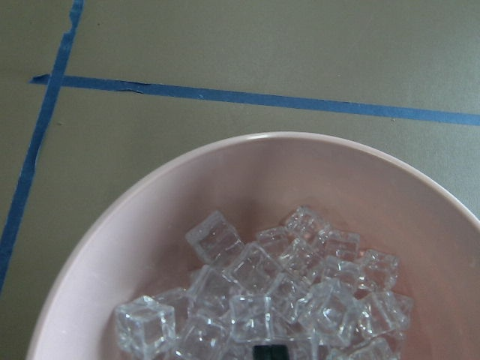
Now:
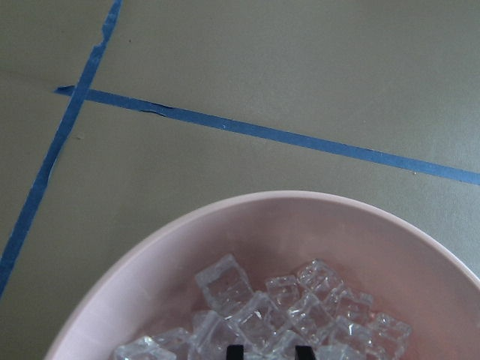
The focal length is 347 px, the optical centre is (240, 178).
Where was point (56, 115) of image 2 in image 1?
[35, 105]
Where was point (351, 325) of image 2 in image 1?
[340, 262]
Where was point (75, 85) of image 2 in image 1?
[49, 74]
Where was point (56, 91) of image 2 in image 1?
[32, 81]
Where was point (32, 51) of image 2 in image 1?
[3, 45]
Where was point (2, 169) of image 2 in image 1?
out of view
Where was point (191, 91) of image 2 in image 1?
[165, 65]
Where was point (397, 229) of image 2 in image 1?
[369, 159]
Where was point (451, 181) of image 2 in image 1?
[429, 123]
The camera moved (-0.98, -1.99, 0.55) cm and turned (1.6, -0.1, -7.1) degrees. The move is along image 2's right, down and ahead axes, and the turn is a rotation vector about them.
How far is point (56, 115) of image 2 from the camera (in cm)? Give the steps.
Same point in image 1: (35, 105)
Lens distortion: small
With the camera's turn undone = (35, 105) rotated by (-1.6, 0.1, 7.1) degrees = (47, 91)
Parallax in y = 91 - 115 = -24 px
Pixels from centre = 91 - 178 = -87 px
Depth = (focal length * move down - pixels from centre * move ahead) / parallax = (347 * (-1.99) - (-87) * 0.55) / (-24) = (-690.53 - (-47.85)) / (-24) = -642.68 / (-24) = 26.8 cm
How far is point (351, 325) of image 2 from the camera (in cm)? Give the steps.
Same point in image 1: (340, 262)
Lens distortion: small
With the camera's turn undone = (340, 262) rotated by (-1.6, 0.1, 7.1) degrees = (330, 284)
Parallax in y = 284 - 325 = -41 px
Pixels from centre = 284 - 178 = 106 px
Depth = (focal length * move down - pixels from centre * move ahead) / parallax = (347 * (-1.99) - 106 * 0.55) / (-41) = (-690.53 - 58.3) / (-41) = -748.83 / (-41) = 18.3 cm
